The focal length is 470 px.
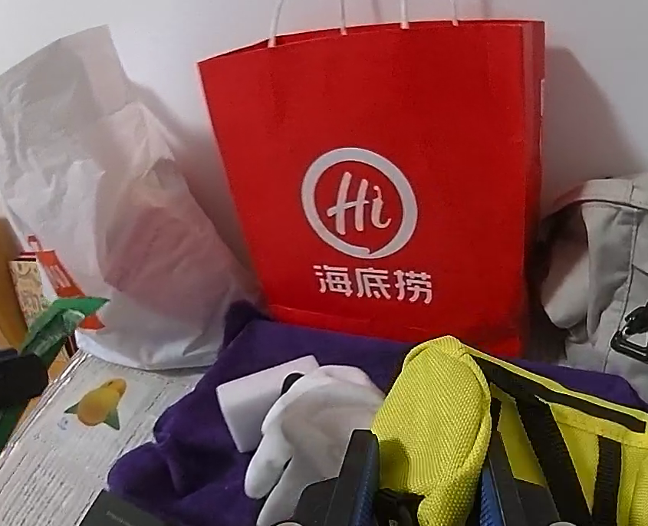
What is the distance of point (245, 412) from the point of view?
0.33m

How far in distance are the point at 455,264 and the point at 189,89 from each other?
0.34 m

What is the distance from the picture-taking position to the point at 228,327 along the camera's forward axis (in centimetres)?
43.7

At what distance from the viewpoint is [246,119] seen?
1.078ft

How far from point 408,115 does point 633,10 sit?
0.687 ft

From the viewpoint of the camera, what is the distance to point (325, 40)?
0.27m

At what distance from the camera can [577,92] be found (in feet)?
1.07

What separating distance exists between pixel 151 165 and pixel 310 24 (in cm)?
18.5

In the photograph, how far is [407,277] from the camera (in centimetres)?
33.9

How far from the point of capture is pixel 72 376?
0.49 meters

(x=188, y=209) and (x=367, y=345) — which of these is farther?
(x=188, y=209)

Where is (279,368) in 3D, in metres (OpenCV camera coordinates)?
(-0.034, 0.077, 0.346)

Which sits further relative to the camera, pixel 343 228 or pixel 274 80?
pixel 343 228

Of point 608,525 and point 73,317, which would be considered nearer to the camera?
point 608,525

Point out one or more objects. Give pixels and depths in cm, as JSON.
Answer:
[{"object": "white glove", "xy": [310, 439], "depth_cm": 26.8}, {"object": "yellow pouch", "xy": [441, 413], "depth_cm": 10.7}, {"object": "purple cloth", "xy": [187, 462], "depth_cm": 32.7}, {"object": "grey bag", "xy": [632, 255], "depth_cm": 26.7}]

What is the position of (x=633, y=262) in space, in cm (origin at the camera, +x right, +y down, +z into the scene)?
(20.4, -0.5, 26.8)

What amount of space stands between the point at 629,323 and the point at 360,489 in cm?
28.1

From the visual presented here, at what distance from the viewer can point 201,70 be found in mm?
325
